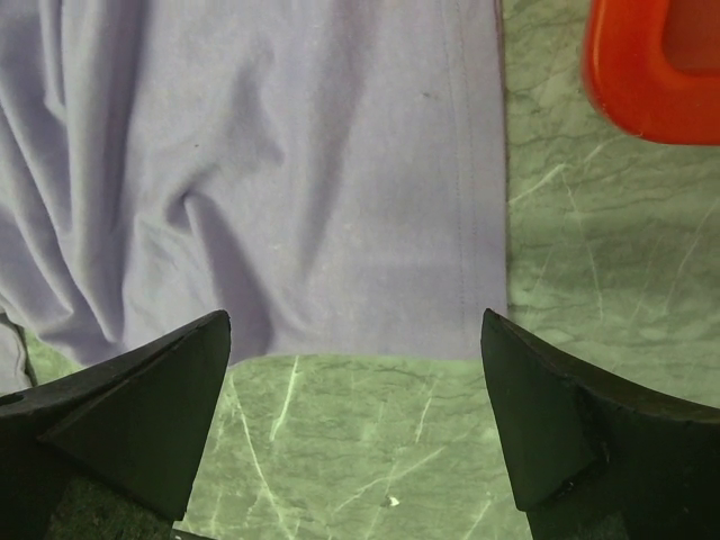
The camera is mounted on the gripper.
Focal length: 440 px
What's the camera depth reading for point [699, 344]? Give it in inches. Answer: 7.1 in
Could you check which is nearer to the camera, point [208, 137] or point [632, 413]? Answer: point [632, 413]
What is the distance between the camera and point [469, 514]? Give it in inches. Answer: 9.7 in
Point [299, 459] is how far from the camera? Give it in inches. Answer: 10.7 in
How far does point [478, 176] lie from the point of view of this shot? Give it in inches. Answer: 7.3 in
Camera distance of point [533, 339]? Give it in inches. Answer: 4.5 in
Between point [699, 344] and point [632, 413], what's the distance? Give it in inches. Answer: 5.9 in
